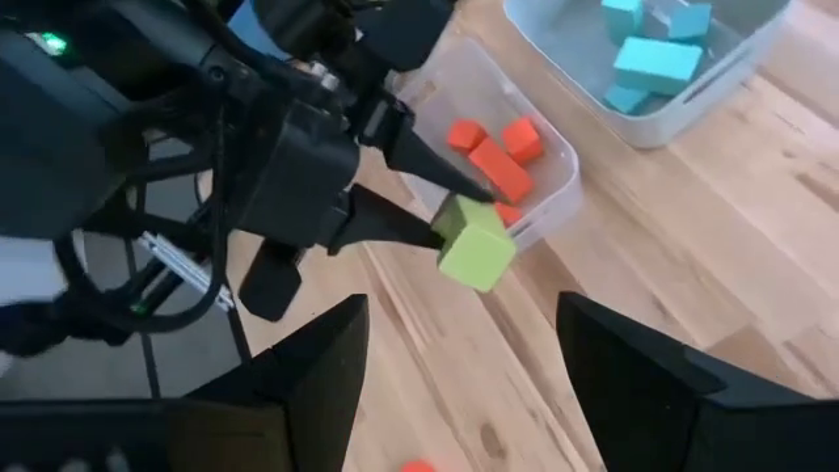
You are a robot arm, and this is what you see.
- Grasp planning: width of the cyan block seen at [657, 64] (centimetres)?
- 4.0 cm
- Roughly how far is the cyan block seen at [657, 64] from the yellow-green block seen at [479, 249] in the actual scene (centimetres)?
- 26.7 cm
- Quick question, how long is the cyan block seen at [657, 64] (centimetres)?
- 6.3 cm
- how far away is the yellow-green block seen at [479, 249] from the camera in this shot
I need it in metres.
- 0.207 m
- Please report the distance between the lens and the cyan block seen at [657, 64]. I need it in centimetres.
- 35.2 cm
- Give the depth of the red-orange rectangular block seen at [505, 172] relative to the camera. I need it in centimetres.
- 41.4 cm
